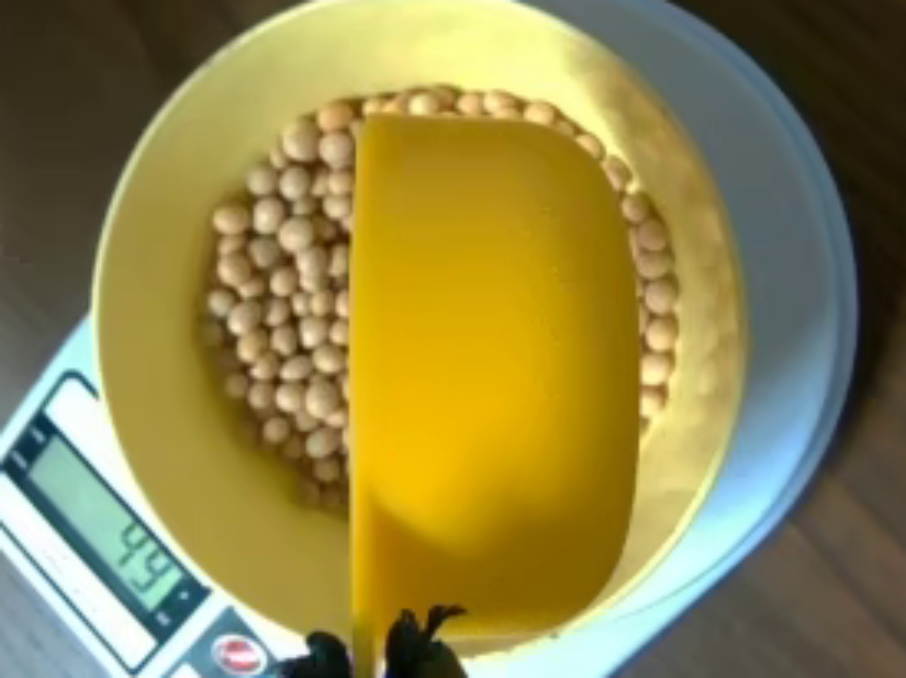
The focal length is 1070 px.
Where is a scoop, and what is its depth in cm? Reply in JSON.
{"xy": [492, 271], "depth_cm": 11.5}
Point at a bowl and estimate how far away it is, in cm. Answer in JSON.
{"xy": [396, 34], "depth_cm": 19.4}
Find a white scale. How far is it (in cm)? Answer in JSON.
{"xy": [176, 640], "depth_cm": 28.2}
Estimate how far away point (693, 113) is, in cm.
20.0
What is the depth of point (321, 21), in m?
0.19
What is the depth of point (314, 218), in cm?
22.3
